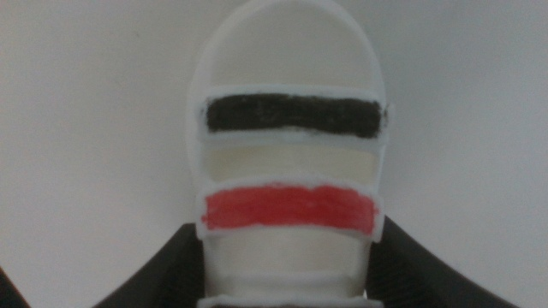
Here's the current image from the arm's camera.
estimated depth of the shoe near 287,162: 0.08 m
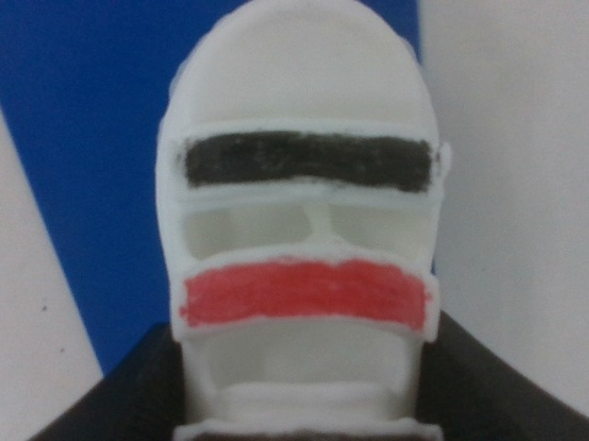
estimated depth of the blue mat near 77,159: 0.13 m
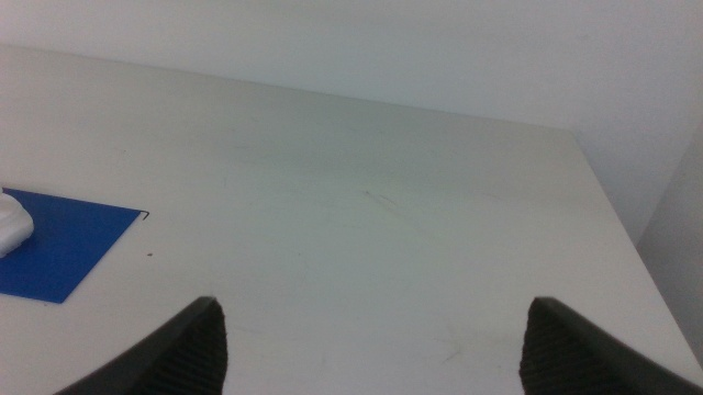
estimated depth of the mat near 66,247: 0.33 m
